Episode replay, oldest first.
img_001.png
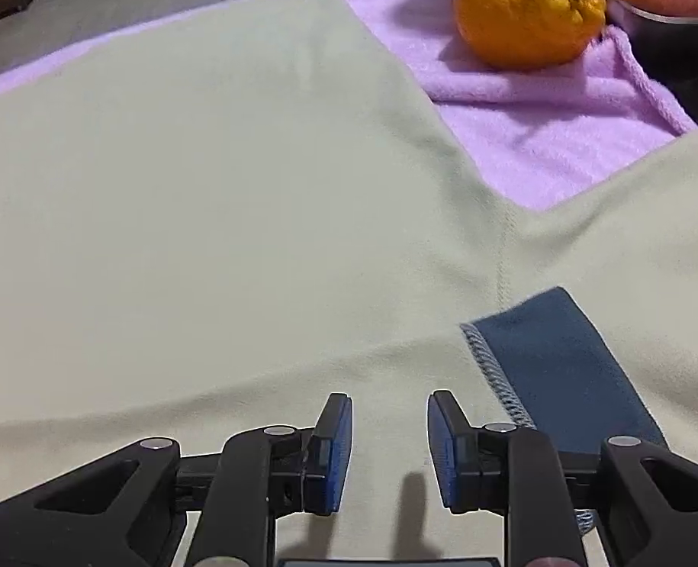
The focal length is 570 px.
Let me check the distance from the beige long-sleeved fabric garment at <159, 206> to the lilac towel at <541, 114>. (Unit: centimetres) around 22.9cm
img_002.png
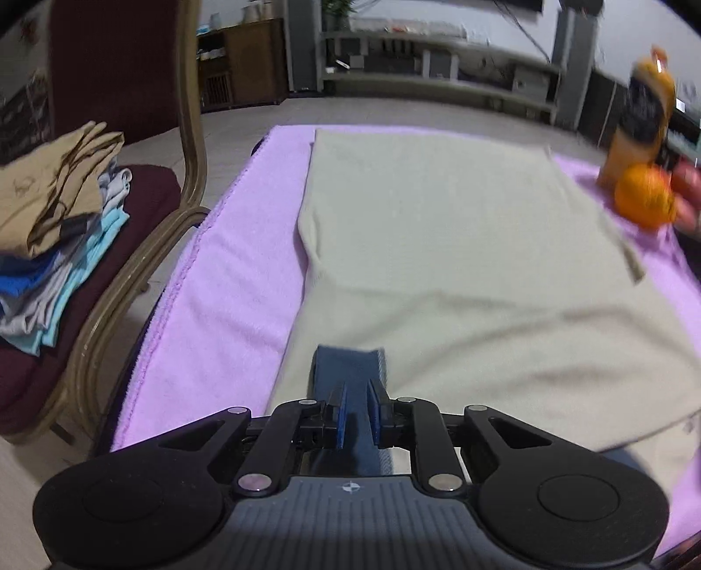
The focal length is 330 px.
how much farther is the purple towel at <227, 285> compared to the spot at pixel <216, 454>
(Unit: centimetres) around 20.4cm
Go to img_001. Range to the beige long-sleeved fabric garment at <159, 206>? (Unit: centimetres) around 30.7cm
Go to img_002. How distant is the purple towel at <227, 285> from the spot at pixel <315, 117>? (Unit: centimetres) around 175.6cm
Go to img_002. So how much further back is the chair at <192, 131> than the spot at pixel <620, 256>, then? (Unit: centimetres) around 4.8cm
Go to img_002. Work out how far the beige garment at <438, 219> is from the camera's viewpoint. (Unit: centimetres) around 32.9cm
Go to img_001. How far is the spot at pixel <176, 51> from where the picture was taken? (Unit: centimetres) around 41.8cm
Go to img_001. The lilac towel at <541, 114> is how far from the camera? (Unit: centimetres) around 32.0cm
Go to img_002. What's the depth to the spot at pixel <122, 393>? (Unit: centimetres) around 20.9cm
